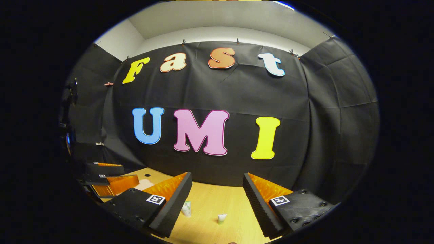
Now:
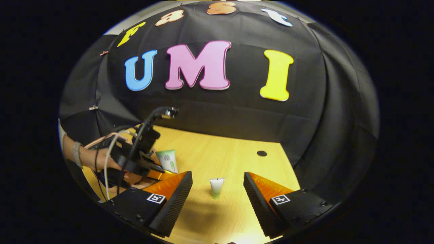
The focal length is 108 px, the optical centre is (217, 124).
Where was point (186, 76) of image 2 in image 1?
[192, 143]
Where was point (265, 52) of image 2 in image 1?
[257, 120]
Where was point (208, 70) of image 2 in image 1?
[210, 139]
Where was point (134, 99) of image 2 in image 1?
[142, 149]
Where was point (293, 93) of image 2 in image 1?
[278, 149]
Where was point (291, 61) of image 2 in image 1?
[278, 123]
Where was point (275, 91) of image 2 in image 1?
[263, 153]
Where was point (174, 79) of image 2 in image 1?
[182, 143]
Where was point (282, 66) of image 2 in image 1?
[270, 130]
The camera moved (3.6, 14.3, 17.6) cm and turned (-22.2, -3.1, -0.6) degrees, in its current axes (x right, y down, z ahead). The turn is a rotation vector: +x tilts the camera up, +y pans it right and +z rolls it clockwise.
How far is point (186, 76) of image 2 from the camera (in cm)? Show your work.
Match in image 1: (192, 143)
Lens distortion: too large to triangulate
Estimated depth: about 48.7 cm
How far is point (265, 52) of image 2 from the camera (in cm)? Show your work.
Match in image 1: (257, 120)
Lens distortion: too large to triangulate
Estimated depth: about 37.7 cm
